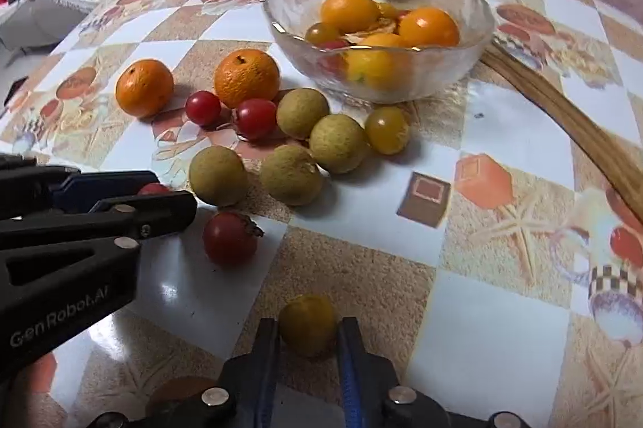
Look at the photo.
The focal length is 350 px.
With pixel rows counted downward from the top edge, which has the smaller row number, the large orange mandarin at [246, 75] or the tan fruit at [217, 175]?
the large orange mandarin

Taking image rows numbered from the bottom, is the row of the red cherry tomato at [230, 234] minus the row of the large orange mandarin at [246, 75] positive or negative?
negative

